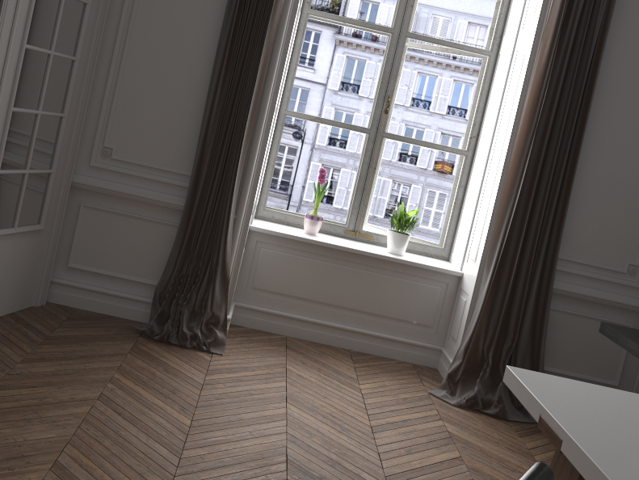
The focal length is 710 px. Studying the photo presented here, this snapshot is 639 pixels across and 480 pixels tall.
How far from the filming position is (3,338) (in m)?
3.75

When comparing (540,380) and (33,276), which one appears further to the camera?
(33,276)

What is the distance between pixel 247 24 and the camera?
4.20 metres

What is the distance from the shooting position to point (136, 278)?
450 cm

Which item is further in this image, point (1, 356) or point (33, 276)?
point (33, 276)

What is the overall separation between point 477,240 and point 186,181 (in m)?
1.93

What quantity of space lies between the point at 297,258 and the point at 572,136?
1935 mm

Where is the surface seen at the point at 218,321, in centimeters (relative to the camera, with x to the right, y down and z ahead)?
(-61, 49, 438)

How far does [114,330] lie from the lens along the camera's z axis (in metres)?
4.26

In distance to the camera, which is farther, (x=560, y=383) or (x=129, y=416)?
(x=129, y=416)

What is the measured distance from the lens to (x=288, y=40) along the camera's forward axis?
4300 mm

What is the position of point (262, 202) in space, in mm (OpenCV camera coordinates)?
(-412, -270, 5124)

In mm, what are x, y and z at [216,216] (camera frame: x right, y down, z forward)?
(-629, -140, 4343)

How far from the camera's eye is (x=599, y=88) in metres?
4.45

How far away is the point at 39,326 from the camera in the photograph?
403cm

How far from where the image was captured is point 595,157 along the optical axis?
14.8 feet

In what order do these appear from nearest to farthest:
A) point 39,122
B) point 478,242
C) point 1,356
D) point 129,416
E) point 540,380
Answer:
point 540,380, point 129,416, point 1,356, point 39,122, point 478,242

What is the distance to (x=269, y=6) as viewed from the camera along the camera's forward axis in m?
4.23

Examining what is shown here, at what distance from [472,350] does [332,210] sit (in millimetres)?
3772

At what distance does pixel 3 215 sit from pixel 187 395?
1382mm

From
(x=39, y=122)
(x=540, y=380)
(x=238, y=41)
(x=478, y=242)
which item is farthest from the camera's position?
(x=478, y=242)

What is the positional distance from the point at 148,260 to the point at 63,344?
2.66ft

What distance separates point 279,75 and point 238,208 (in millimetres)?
864
